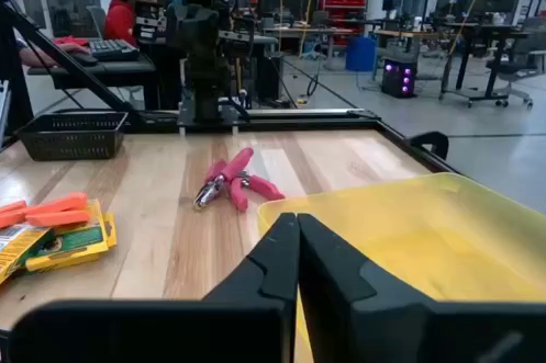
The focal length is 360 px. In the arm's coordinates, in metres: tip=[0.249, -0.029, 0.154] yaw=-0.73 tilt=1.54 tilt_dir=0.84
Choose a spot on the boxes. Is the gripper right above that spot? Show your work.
Boxes: pixel (15, 247)
Where the gripper would land: below the picture
Offset right in the picture: about -0.240 m
Offset up in the picture: about 0.184 m
Picture right, in the arm's axes = (cos(yaw), sin(yaw)) = (cos(-0.73), sin(-0.73)) = (0.745, -0.667)
Picture up, in the arm's axes = (-sin(yaw), cos(yaw)) = (0.667, 0.745)
Move = offset right * picture right + offset up * picture up = -0.240 * (0.745, -0.667) + 0.184 * (0.667, 0.745) = (-0.056, 0.297) m
New position = tip + move = (0.249, -0.029) + (-0.056, 0.297) = (0.193, 0.268) m
Distance to move = sqrt((-0.056)^2 + 0.297^2) = 0.302 m
Lined up (within 0.02 m)? 0.302 >= 0.02, so no
